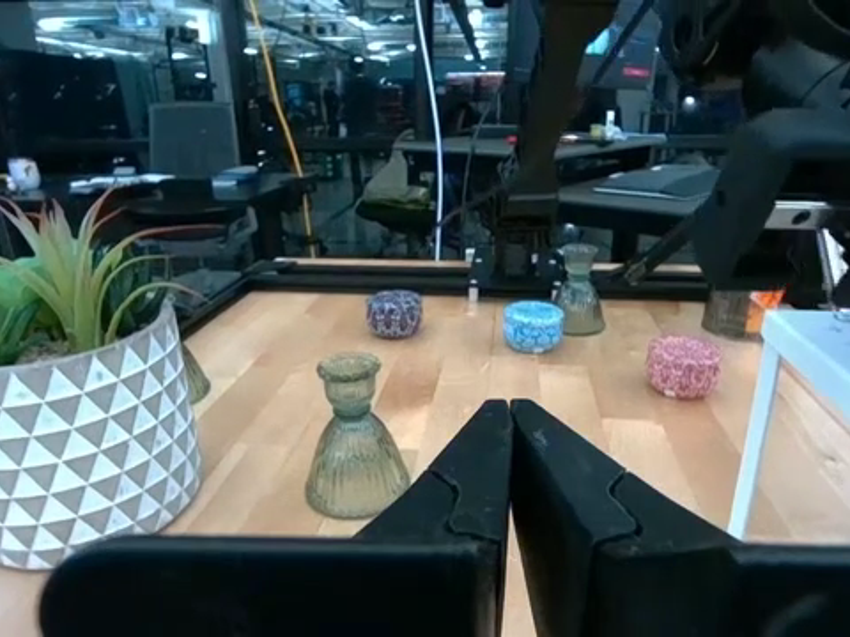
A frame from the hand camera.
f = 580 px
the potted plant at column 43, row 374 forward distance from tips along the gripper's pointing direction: 15.9 cm
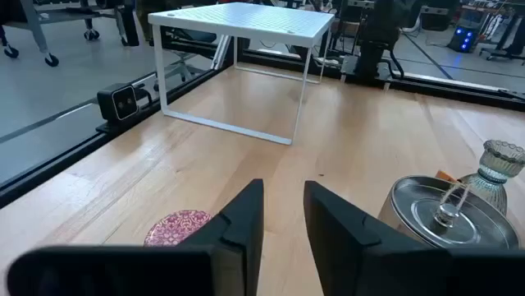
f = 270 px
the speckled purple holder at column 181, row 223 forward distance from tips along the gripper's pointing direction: 7.9 cm
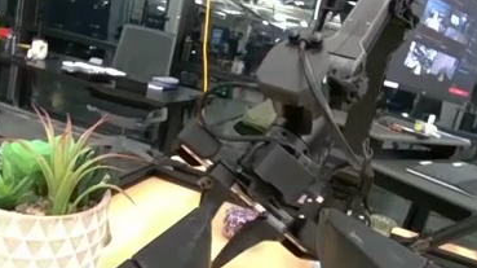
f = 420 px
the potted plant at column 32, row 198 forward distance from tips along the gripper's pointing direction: 23.3 cm
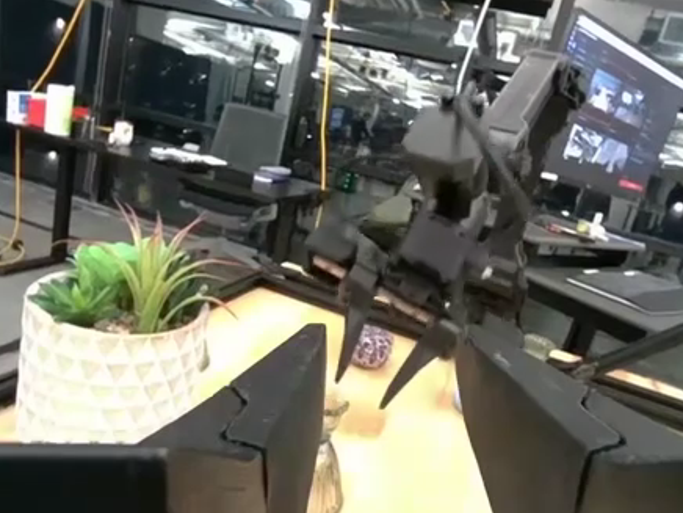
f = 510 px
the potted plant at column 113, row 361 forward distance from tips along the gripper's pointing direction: 20.0 cm
